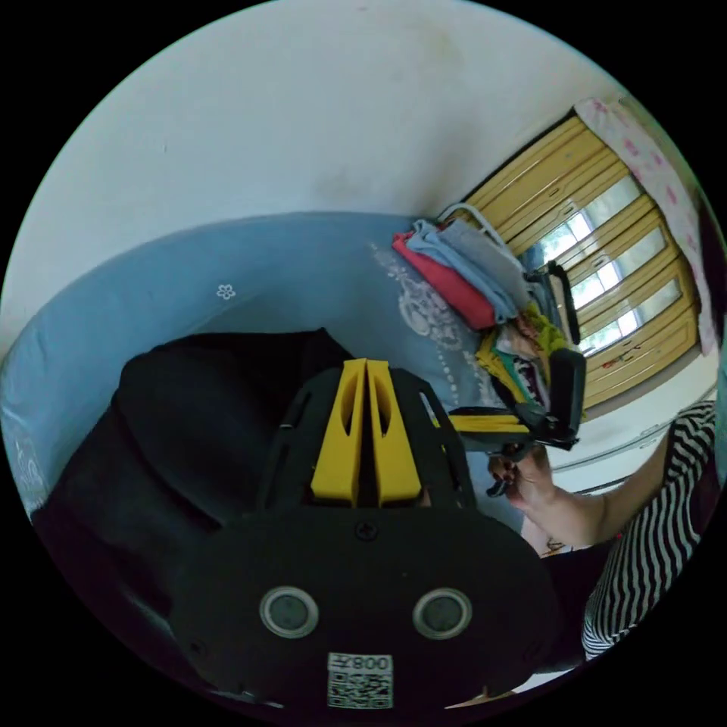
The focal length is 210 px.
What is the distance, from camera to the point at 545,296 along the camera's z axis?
0.734 m

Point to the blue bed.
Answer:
(288, 258)

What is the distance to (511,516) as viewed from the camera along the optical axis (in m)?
0.481

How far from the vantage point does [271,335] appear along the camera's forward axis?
11.87 inches

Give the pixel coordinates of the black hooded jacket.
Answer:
(188,410)
